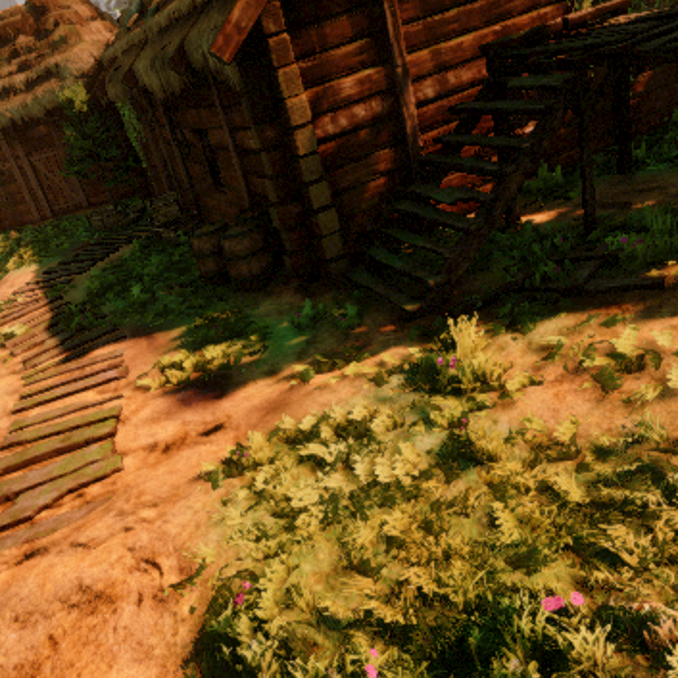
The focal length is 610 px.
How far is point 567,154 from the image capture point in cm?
1057

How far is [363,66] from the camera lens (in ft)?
27.5

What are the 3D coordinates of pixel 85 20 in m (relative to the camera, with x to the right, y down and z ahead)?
(-8.15, -10.20, 18.86)

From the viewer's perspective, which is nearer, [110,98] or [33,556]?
[33,556]

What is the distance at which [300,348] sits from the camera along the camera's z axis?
7289 millimetres

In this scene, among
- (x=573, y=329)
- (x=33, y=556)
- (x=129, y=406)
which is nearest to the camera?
(x=33, y=556)

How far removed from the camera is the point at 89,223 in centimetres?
1732

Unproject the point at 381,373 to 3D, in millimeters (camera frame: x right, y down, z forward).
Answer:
(367, 323, 5842)

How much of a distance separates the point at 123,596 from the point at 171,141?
11230mm

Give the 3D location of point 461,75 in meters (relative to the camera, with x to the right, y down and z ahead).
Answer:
(1.73, -3.81, 9.15)

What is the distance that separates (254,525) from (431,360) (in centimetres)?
220

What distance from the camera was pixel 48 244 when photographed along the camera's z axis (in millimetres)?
15964

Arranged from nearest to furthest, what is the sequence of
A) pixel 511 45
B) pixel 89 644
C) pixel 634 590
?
pixel 634 590
pixel 89 644
pixel 511 45

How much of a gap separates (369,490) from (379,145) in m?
5.87

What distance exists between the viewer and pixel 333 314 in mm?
7805

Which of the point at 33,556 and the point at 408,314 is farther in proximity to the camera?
the point at 408,314

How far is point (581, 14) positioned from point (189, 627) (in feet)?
28.2

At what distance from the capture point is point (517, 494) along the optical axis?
4.24 metres

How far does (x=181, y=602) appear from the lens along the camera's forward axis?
12.8 ft

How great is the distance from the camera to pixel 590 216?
773 centimetres

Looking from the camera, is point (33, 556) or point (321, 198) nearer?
point (33, 556)

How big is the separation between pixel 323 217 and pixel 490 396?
13.3 ft

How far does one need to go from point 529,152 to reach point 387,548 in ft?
16.1
